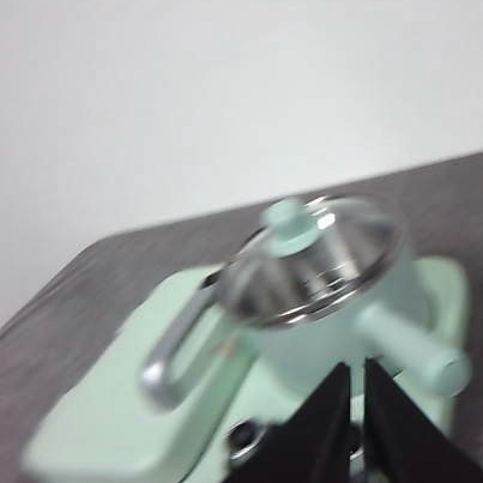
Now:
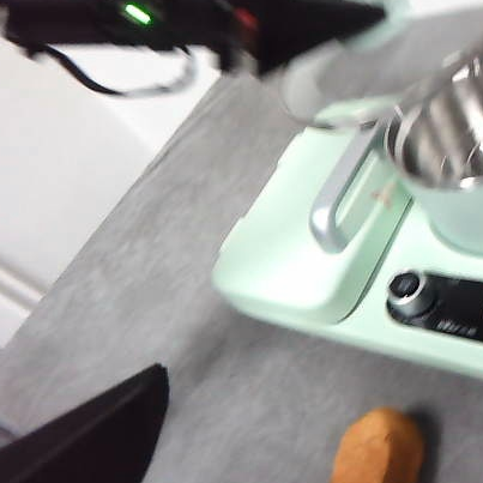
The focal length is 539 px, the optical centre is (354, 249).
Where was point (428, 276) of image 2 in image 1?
[267, 426]
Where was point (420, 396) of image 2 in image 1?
out of view
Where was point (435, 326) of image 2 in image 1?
hidden
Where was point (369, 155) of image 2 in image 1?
[210, 309]
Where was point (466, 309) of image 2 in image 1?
hidden
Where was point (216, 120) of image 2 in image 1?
[62, 301]
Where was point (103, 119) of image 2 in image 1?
out of view
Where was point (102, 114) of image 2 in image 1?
out of view
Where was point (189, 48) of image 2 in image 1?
moved
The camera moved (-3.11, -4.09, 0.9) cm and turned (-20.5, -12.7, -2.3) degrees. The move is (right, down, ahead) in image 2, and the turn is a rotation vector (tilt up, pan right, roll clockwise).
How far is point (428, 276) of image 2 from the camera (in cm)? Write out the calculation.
Match in image 1: (267, 426)
Lens distortion: small
With the camera's turn undone = (267, 426) rotated by (20.5, 12.7, 2.3) degrees = (387, 225)
Disparity in y = 225 - 276 = -51 px
Pixels from centre = 225 - 249 = -24 px
Depth = (focal length * move down - pixels from centre * move ahead) / disparity = (539 * (-4.09) - (-24) * 0.9) / (-51) = (-2204.51 - (-21.6)) / (-51) = -2182.91 / (-51) = 42.8 cm
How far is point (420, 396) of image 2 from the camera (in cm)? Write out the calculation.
Match in image 1: out of view, so can't triangulate
Estimated depth ~ 43.3 cm
